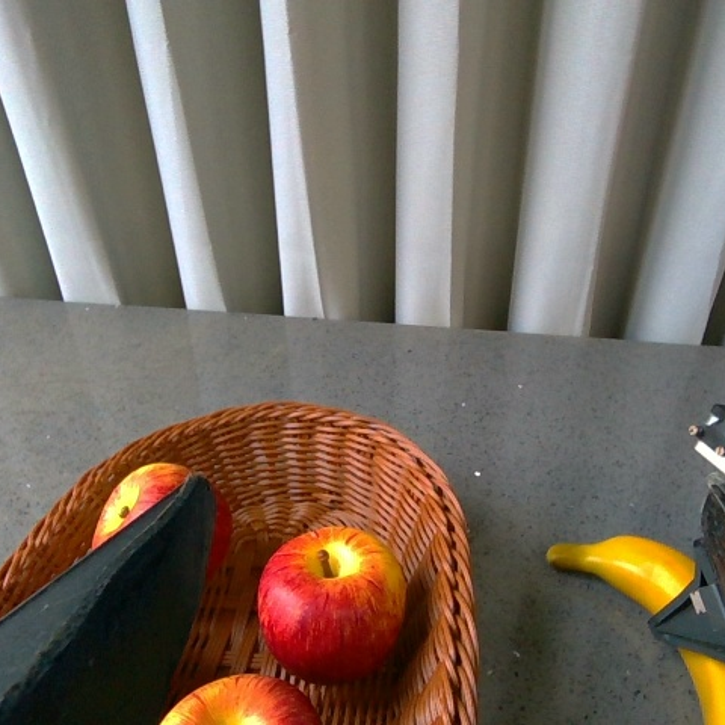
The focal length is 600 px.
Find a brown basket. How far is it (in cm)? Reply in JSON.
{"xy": [296, 467], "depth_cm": 43.0}
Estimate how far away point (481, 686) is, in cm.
32.9
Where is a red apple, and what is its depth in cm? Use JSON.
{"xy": [333, 582], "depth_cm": 28.3}
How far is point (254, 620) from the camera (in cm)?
34.3
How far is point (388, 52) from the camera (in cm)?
57.3
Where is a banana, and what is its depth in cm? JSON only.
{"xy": [645, 570], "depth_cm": 36.4}
